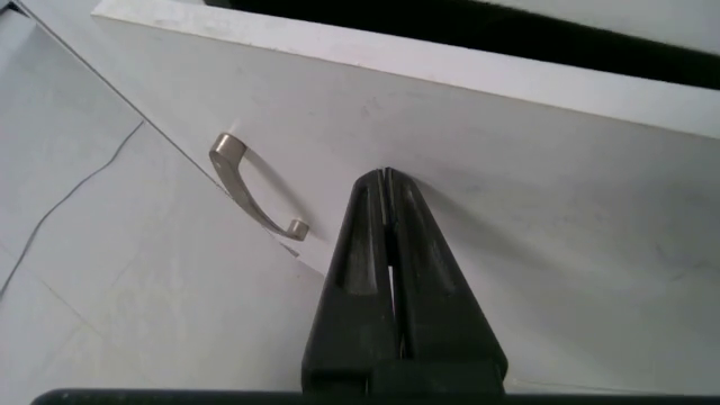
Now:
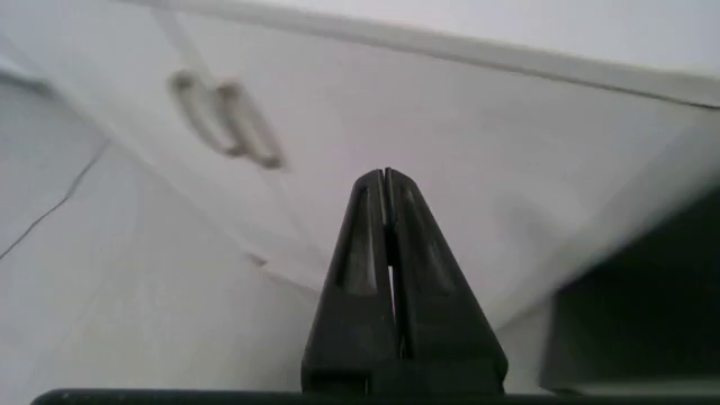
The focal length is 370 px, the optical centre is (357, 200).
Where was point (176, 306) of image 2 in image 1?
[228, 327]
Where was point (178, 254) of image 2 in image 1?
[235, 272]
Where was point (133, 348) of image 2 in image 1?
[184, 365]
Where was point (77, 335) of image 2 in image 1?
[134, 344]
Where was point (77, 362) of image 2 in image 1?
[131, 372]
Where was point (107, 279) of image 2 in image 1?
[166, 290]
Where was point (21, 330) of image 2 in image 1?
[87, 330]
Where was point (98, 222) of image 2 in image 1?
[163, 230]
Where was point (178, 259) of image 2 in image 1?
[234, 277]
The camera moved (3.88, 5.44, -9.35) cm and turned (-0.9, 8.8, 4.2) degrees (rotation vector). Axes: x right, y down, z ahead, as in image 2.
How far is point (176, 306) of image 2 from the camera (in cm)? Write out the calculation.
In image 1: (228, 327)
Lens distortion: small
Without the rotation = (228, 327) rotated by (0.9, -8.8, -4.2) degrees = (172, 341)
Disparity in y = 341 - 306 = 35 px
Pixels from centre = 341 - 200 = 141 px
Depth = (focal length * move down - pixels from centre * move ahead) / disparity = (370 * 5.44 - 141 * (-9.35)) / 35 = (2012.8 - (-1318.35)) / 35 = 3331.15 / 35 = 95.2 cm
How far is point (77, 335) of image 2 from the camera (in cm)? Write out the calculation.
In image 1: (134, 344)
Lens distortion: small
Without the rotation = (134, 344) rotated by (0.9, -8.8, -4.2) degrees = (63, 373)
Disparity in y = 373 - 335 = 38 px
Pixels from centre = 373 - 200 = 173 px
Depth = (focal length * move down - pixels from centre * move ahead) / disparity = (370 * 5.44 - 173 * (-9.35)) / 38 = (2012.8 - (-1617.55)) / 38 = 3630.35 / 38 = 95.5 cm
